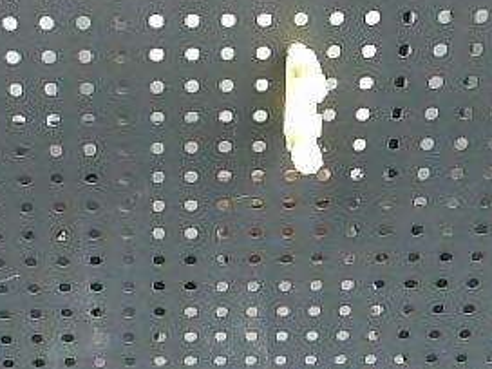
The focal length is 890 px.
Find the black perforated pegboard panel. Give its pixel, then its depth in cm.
(17, 116), 40.4 cm
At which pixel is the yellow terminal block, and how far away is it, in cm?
(302, 122), 36.7 cm
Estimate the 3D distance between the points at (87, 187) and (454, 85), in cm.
17.7
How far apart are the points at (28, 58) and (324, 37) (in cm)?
13.1
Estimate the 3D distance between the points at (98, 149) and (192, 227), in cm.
6.1
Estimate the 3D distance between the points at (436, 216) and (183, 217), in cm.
12.4
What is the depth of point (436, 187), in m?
0.43
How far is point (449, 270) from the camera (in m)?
0.45
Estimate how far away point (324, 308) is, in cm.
45.4
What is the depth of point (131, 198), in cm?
42.8
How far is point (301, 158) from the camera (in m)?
0.37
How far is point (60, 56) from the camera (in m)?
0.39
